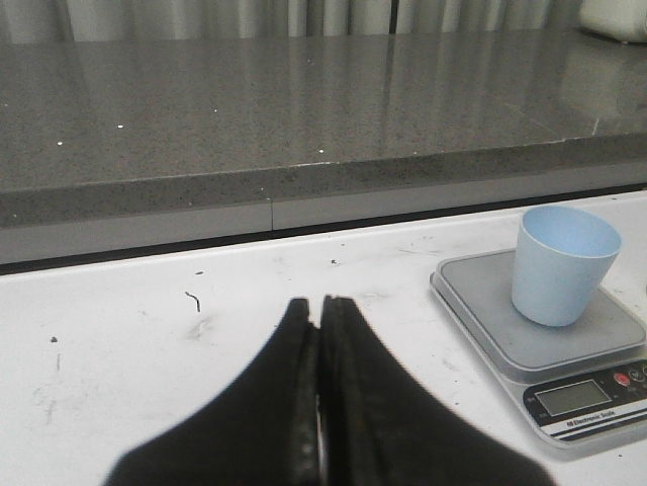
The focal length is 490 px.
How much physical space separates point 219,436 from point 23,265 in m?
0.557

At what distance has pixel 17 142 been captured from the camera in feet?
1.886

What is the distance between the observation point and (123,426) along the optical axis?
373 millimetres

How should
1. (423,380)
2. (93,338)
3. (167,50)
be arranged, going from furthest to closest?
(167,50), (93,338), (423,380)

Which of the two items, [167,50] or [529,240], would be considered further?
[167,50]

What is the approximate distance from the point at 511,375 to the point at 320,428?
0.346 metres

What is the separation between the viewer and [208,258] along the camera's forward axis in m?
0.552

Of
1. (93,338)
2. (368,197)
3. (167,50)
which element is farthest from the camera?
(167,50)

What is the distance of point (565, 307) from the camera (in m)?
0.402

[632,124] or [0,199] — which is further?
[632,124]

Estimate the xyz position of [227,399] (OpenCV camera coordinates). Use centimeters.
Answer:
(-1.4, 2.6, 7.4)

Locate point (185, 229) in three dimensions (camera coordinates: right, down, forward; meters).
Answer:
(-0.155, 0.010, 0.555)

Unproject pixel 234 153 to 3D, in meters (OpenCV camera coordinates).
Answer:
(-0.103, -0.076, 0.566)

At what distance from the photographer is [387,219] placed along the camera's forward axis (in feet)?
2.050

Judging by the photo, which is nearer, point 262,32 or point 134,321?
point 134,321

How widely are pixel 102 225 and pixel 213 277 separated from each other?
5.07 inches

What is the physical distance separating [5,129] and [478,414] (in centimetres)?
60.9

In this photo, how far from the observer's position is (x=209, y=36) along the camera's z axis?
1.078m

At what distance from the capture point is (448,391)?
407mm

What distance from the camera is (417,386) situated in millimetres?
78

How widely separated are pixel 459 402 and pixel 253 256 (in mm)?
268

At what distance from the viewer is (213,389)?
40.4 cm

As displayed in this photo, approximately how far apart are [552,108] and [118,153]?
58.7 cm
